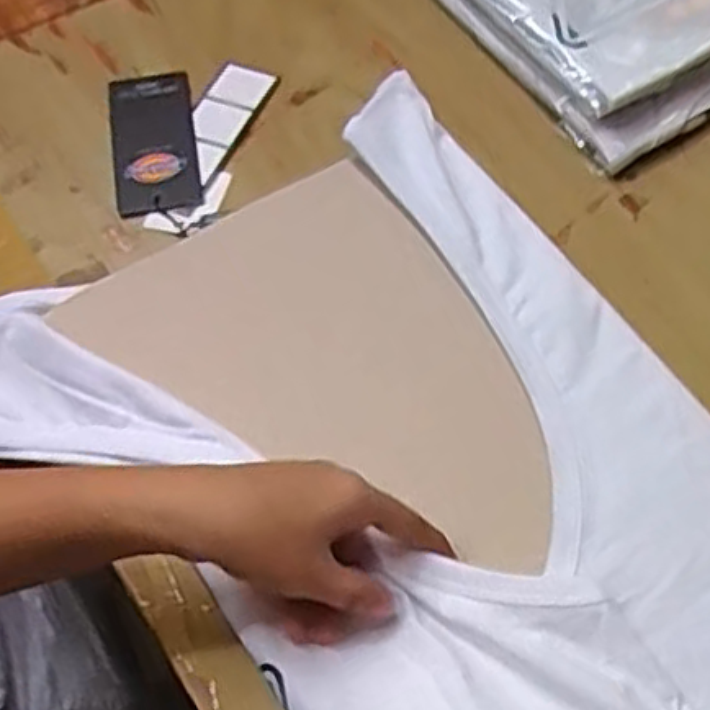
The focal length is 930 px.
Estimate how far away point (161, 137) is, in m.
0.56
